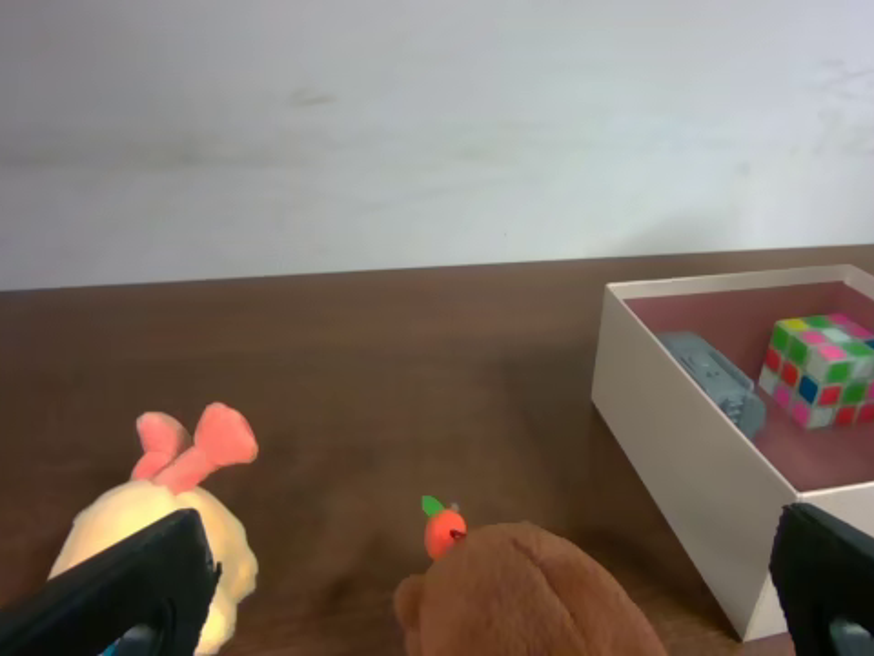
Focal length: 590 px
### The container @ (680,420) should sit in the middle of the final image. Trimming is not allowed, only adding canvas: which side, right or left?
Right

### If this photo were placed immediately to the left of another photo, would the container @ (680,420) be closer to the join than to this photo's outer edge?
Yes

